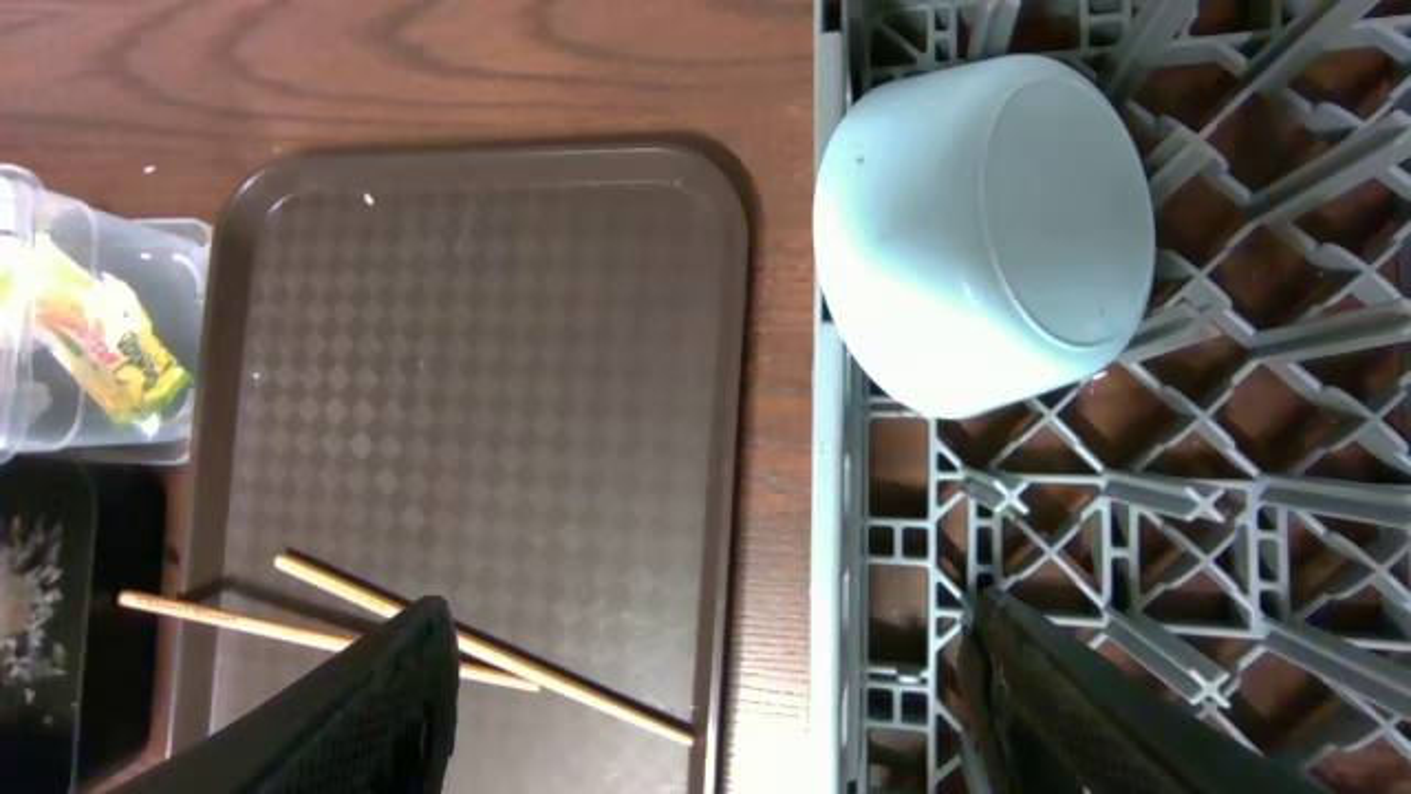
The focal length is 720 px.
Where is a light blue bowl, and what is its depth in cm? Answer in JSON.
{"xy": [984, 221], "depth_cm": 19.5}
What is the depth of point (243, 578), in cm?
39.0
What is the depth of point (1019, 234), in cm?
20.1
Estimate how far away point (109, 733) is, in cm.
37.7
